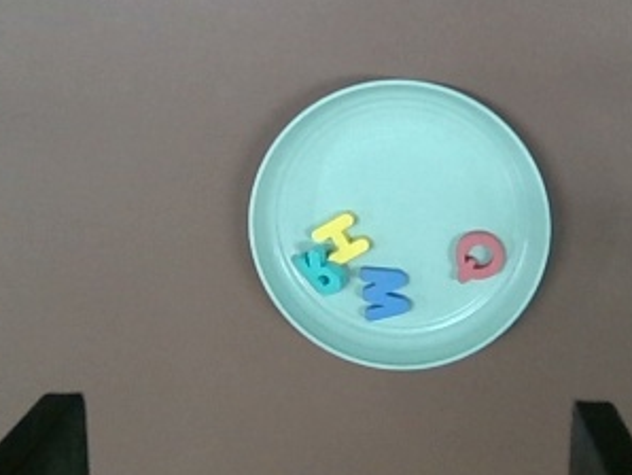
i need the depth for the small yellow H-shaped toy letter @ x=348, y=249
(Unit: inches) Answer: 22.3in
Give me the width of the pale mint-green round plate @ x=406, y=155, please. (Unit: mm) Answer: 200mm
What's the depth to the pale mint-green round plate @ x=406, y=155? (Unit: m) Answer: 0.557m
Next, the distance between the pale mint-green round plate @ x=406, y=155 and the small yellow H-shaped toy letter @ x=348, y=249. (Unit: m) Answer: 0.076m
